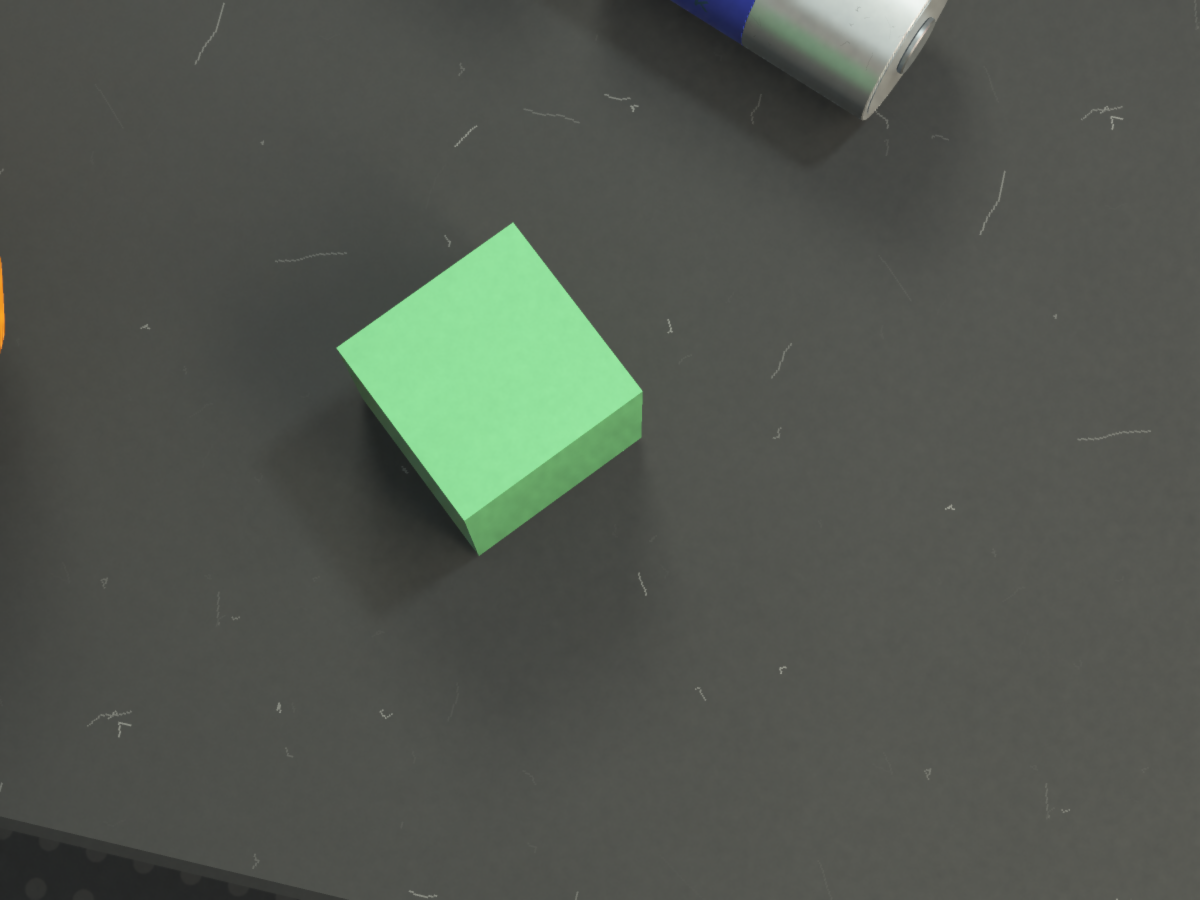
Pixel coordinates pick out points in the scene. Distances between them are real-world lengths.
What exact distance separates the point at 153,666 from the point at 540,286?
0.100 metres

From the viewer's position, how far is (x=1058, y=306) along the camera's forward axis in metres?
0.408

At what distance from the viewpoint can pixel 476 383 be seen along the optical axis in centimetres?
36.9

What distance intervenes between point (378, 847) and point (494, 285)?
0.102 metres

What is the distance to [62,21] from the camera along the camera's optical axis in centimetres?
42.2

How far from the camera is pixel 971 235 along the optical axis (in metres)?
0.411

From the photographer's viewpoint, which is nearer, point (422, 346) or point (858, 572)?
point (422, 346)

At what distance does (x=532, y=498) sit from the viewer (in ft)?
1.266

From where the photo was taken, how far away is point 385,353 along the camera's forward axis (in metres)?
0.370

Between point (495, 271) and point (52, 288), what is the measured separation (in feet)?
0.305

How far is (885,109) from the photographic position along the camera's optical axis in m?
0.417

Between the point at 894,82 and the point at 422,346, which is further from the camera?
the point at 894,82

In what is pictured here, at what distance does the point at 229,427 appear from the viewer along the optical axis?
1.330 feet

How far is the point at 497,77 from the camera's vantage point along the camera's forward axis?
419 mm

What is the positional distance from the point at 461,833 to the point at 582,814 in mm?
22

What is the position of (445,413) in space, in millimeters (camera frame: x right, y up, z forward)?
(-26, 6, 368)

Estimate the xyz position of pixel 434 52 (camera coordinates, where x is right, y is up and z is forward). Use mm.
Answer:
(-32, 76, 420)

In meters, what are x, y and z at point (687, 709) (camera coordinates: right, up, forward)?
(0.016, -0.046, 0.394)

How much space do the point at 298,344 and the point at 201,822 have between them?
89 mm
